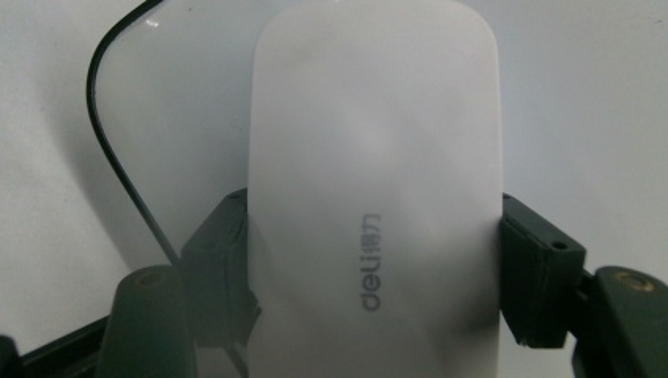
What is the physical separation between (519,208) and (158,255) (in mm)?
127

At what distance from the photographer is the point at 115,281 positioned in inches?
4.84

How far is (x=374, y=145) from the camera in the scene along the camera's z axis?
7.5 centimetres

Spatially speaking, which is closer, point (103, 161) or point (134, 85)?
point (134, 85)

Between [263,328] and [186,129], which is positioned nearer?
[263,328]

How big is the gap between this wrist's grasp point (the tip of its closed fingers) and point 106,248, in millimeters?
94

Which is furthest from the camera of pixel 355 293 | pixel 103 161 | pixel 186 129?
pixel 103 161

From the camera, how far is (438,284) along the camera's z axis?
0.073m

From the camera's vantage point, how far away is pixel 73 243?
0.120 metres

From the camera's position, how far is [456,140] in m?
0.075

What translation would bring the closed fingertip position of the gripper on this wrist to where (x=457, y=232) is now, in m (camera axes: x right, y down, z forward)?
(0.018, 0.003, -0.038)

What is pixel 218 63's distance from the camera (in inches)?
4.36

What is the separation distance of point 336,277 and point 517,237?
3.9 cm

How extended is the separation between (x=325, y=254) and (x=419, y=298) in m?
0.022

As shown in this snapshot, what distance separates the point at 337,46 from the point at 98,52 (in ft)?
0.294

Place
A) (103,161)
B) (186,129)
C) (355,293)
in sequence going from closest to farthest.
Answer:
(355,293)
(186,129)
(103,161)

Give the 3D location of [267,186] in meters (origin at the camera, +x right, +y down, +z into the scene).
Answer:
(-0.014, 0.000, 0.075)

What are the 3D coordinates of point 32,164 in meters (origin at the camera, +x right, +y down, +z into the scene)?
(-0.108, -0.009, 0.122)

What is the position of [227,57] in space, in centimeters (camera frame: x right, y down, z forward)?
(-3.4, -4.2, 11.1)

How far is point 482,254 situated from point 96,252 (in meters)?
0.128

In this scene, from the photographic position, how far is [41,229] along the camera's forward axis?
116 millimetres

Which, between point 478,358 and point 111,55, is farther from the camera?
point 111,55

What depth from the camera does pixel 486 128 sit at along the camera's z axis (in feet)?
0.250

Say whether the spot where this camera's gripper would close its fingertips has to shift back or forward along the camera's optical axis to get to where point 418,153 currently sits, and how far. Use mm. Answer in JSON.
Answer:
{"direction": "back", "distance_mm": 38}

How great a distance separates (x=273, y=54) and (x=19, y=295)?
0.359ft

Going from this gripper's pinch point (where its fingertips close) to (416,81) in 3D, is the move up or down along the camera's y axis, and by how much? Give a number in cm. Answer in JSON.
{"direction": "up", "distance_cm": 3.1}

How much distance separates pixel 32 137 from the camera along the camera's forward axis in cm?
12.5
